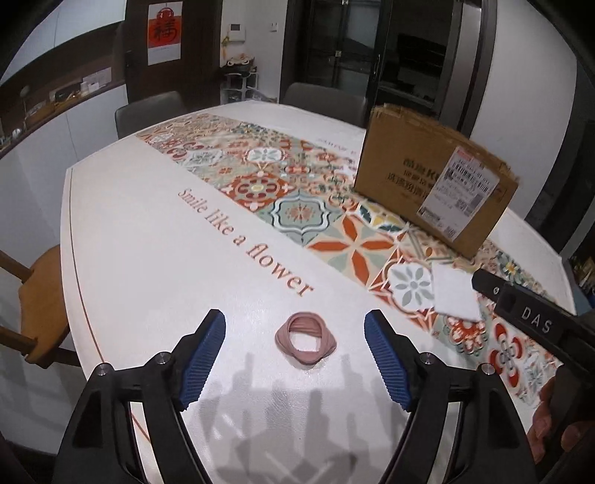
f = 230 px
Which one is more in the foreground, the spot at pixel (168, 198) or the spot at pixel (189, 111)?
Answer: The spot at pixel (168, 198).
How far from the camera would you say the spot at pixel (401, 327) is? Roughly is fine. Say it as you would aloud.
Answer: Twenty-one centimetres.
Let me know the depth of the spot at pixel (269, 165). Roughly is fine. Say it as you would aloud.
Answer: Forty-two centimetres.
Find the depth of the spot at pixel (464, 264). Roughly is fine. Say it as you would aloud.
Answer: Twenty-eight centimetres.
How far are the spot at pixel (189, 111) and the spot at pixel (168, 198) from each other? Roughly is fine. Say it as you would aloud.
Answer: One hundred ninety-four centimetres.
